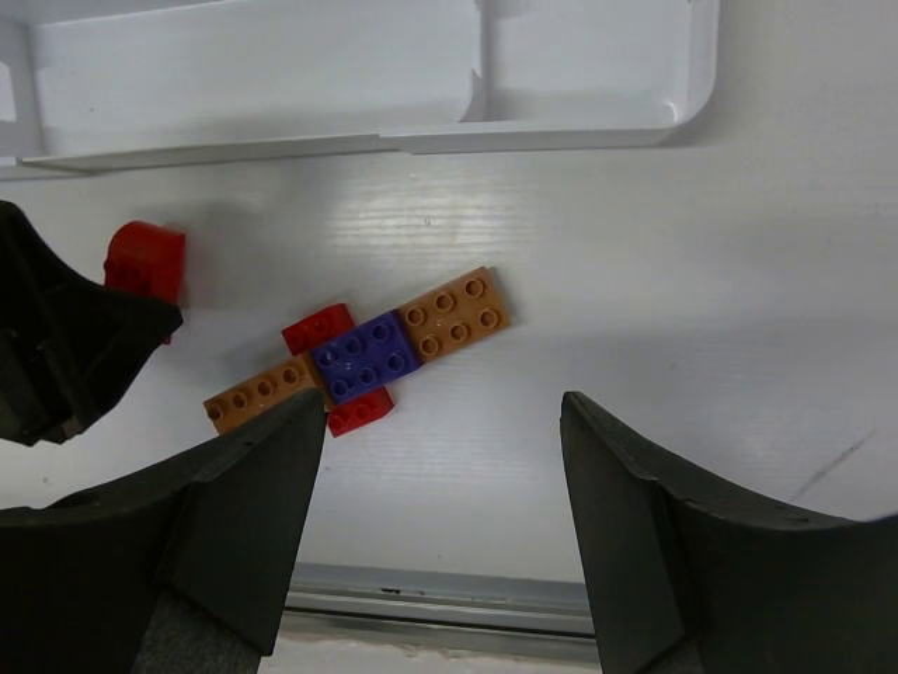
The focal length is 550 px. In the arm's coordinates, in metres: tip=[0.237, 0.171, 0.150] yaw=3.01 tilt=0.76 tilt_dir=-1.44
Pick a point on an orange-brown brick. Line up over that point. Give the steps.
Orange-brown brick: at (463, 312)
Going straight down, the gripper lands at: (515, 334)
Gap right in the picture ≈ -0.023 m
Gap up in the picture ≈ 0.012 m
Picture right, in the arm's axes = (cos(yaw), sin(yaw)) = (cos(3.01), sin(3.01)) = (-0.991, 0.131)
Picture up, in the arm's axes = (-sin(yaw), cos(yaw)) = (-0.131, -0.991)
Move = gap right × picture right + gap up × picture up = -0.023 × (-0.991, 0.131) + 0.012 × (-0.131, -0.991) = (0.021, -0.015) m
Goal = tip + move = (0.237, 0.171) + (0.021, -0.015) = (0.258, 0.156) m
Distance to move = √(0.021² + (-0.015)²) = 0.026 m
Lined up already (within 0.02 m)? 0.026 ≥ 0.02, so no
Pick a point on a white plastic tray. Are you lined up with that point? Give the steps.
White plastic tray: at (213, 80)
Going straight down, the gripper lands at: (515, 334)
Gap right in the picture ≈ -0.160 m
Gap up in the picture ≈ 0.130 m
Picture right, in the arm's axes = (cos(yaw), sin(yaw)) = (cos(3.01), sin(3.01)) = (-0.991, 0.131)
Picture up, in the arm's axes = (-sin(yaw), cos(yaw)) = (-0.131, -0.991)
Move = gap right × picture right + gap up × picture up = -0.160 × (-0.991, 0.131) + 0.130 × (-0.131, -0.991) = (0.142, -0.150) m
Goal = tip + move = (0.237, 0.171) + (0.142, -0.150) = (0.379, 0.021) m
Distance to move = √(0.142² + (-0.150)²) = 0.207 m
Lined up (within 0.02 m)? 0.207 ≥ 0.02, so no
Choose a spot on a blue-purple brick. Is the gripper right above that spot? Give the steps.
Blue-purple brick: at (369, 357)
Going straight down, the gripper lands at: (515, 334)
Gap right in the picture ≈ -0.066 m
Gap up in the picture ≈ -0.010 m
Picture right, in the arm's axes = (cos(yaw), sin(yaw)) = (cos(3.01), sin(3.01)) = (-0.991, 0.131)
Picture up, in the arm's axes = (-sin(yaw), cos(yaw)) = (-0.131, -0.991)
Move = gap right × picture right + gap up × picture up = -0.066 × (-0.991, 0.131) + (-0.010) × (-0.131, -0.991) = (0.067, 0.001) m
Goal = tip + move = (0.237, 0.171) + (0.067, 0.001) = (0.304, 0.172) m
Distance to move = √(0.067² + 0.001²) = 0.067 m
Lined up (within 0.02 m)? 0.067 ≥ 0.02, so no
